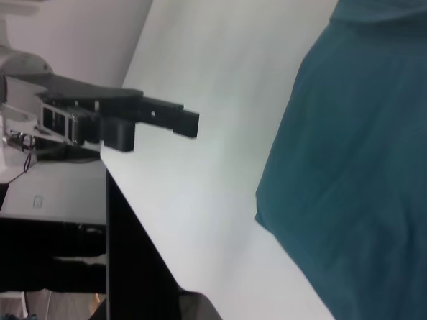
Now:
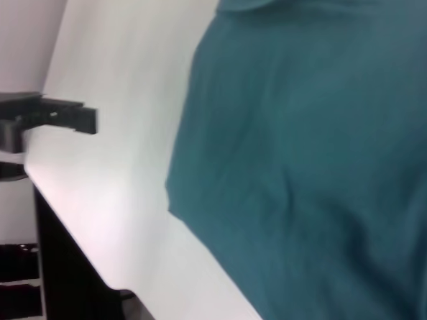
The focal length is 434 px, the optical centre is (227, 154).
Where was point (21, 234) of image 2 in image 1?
[81, 213]
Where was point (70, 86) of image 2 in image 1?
[156, 81]
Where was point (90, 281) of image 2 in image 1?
[151, 273]
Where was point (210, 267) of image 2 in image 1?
[297, 287]
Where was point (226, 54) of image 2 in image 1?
[338, 66]
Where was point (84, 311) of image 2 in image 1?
[144, 302]
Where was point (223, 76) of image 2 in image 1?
[333, 89]
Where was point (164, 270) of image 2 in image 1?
[243, 280]
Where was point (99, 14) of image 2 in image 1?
[193, 11]
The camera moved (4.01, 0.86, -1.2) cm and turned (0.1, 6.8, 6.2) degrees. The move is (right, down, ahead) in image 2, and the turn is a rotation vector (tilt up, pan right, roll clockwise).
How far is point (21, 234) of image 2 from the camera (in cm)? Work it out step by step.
Same point in image 1: (81, 213)
Lens distortion: small
Corrected for the turn = (81, 213) rotated by (-0.1, -6.8, -6.2) degrees = (29, 236)
Disparity in x = 29 - 21 = 8 px, too small to triangulate
Depth: about 200.1 cm
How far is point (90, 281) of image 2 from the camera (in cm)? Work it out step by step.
Same point in image 1: (151, 273)
Lens distortion: small
Corrected for the turn = (151, 273) rotated by (-0.1, -6.8, -6.2) degrees = (110, 288)
Disparity in x = 110 - 90 = 20 px
Pixels from centre = 110 - 227 = -117 px
Depth = (focal length * move right - pixels from centre * move ahead) / disparity = (434 * 4.01 - (-117) * (-1.2)) / 20 = (1740.34 - 140.4) / 20 = 1599.94 / 20 = 80.0 cm
